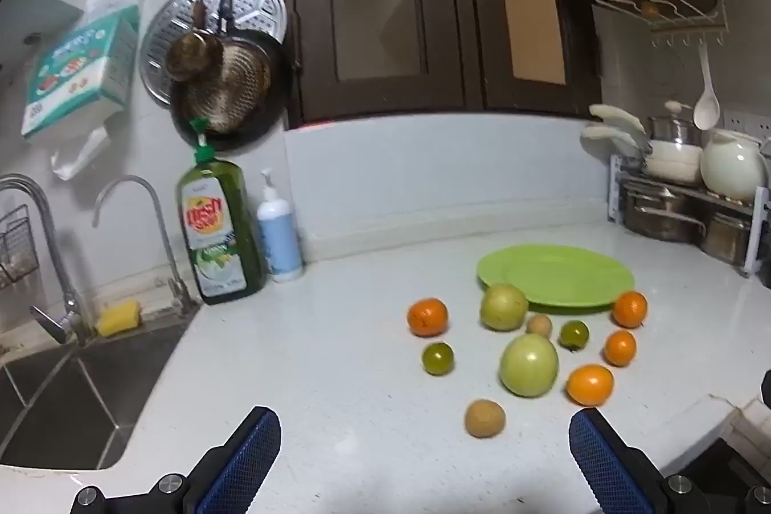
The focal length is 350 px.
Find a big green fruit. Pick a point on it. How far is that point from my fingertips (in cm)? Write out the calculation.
Where the fingertips would meet: at (424, 400), depth ≈ 13.1 cm
Big green fruit: at (528, 369), depth ≈ 25.4 cm
Ahead = object depth - fingertip depth = 25.4 - 13.1 = 12.3 cm
Right of the fingertips ≈ 7.8 cm
Down from the fingertips ≈ 1.0 cm
Total distance = √(ahead² + right² + down²) = √(12.3² + 7.8² + 1.0²) = 14.6 cm
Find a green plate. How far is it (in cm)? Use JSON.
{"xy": [550, 274], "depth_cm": 47.5}
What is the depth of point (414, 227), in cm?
65.1
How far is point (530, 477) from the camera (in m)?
0.20
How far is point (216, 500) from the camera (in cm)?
6.4
